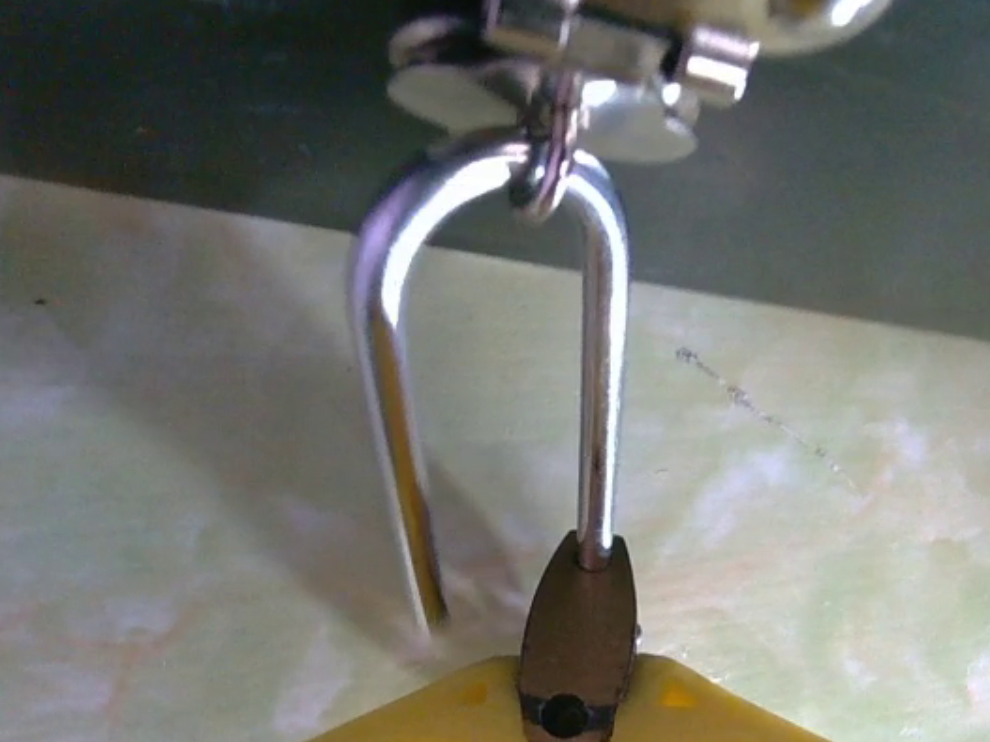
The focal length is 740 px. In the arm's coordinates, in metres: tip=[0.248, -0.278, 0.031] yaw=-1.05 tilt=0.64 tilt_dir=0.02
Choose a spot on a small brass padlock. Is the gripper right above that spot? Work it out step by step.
Small brass padlock: at (581, 624)
Going straight down, the gripper lands at: (570, 656)
Offset right in the image: about 0.000 m
Offset up in the image: about 0.006 m
Image right, in the arm's axes = (cos(yaw), sin(yaw)) = (cos(-1.05), sin(-1.05)) = (0.498, -0.867)
Image up, in the arm's axes = (-sin(yaw), cos(yaw)) = (0.867, 0.498)
Move = offset right * image right + offset up * image up = 0.000 * (0.498, -0.867) + 0.006 * (0.867, 0.498) = (0.005, 0.003) m
Goal = tip + move = (0.248, -0.278) + (0.005, 0.003) = (0.253, -0.275) m
Distance to move = sqrt(0.005^2 + 0.003^2) = 0.006 m
Lined up (within 0.02 m)? 0.006 < 0.02, so yes
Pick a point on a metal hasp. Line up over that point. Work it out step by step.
Metal hasp: at (562, 61)
Going straight down, the gripper lands at: (570, 656)
Offset right in the image: about -0.015 m
Offset up in the image: about 0.054 m
Image right, in the arm's axes = (cos(yaw), sin(yaw)) = (cos(-1.05), sin(-1.05)) = (0.498, -0.867)
Image up, in the arm's axes = (-sin(yaw), cos(yaw)) = (0.867, 0.498)
Move = offset right * image right + offset up * image up = -0.015 * (0.498, -0.867) + 0.054 * (0.867, 0.498) = (0.039, 0.040) m
Goal = tip + move = (0.248, -0.278) + (0.039, 0.040) = (0.287, -0.238) m
Distance to move = sqrt(0.039^2 + 0.040^2) = 0.056 m
Lined up before moving (within 0.02 m)? 0.056 >= 0.02, so no
